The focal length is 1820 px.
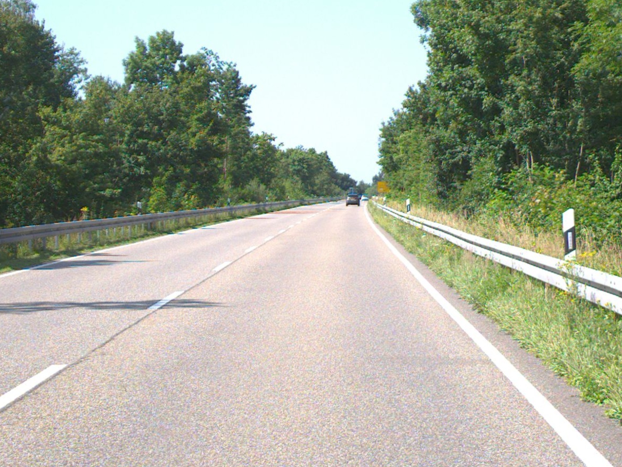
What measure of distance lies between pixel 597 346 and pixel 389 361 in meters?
2.27

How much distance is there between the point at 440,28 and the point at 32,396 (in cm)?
6385

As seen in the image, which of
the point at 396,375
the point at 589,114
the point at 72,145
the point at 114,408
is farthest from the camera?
the point at 72,145

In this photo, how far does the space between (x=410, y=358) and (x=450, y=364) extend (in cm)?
78

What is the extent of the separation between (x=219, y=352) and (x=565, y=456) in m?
7.21

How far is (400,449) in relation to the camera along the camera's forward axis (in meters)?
10.9

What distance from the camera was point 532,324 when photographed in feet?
61.1

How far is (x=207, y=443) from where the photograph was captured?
11.2 metres

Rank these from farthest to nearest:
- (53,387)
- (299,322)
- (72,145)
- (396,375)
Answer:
(72,145) → (299,322) → (396,375) → (53,387)

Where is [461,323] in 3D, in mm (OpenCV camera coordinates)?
(1758, 1052, 21337)

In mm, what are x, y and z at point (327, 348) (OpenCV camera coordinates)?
(165, 1124, 17973)

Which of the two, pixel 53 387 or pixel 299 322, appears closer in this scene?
pixel 53 387

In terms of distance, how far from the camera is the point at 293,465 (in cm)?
1031

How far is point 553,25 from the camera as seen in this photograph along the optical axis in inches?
2158

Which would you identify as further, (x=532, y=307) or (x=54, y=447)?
(x=532, y=307)

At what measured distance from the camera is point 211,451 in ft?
35.8

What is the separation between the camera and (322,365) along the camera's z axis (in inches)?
639

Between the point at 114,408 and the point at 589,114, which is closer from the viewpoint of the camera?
the point at 114,408

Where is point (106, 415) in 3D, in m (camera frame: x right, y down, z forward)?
(-1.41, 1.25, 12.63)

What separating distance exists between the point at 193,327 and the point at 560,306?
4.20 m

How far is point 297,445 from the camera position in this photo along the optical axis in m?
11.1

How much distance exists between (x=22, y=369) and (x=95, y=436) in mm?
4525

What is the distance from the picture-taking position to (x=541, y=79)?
55687 mm
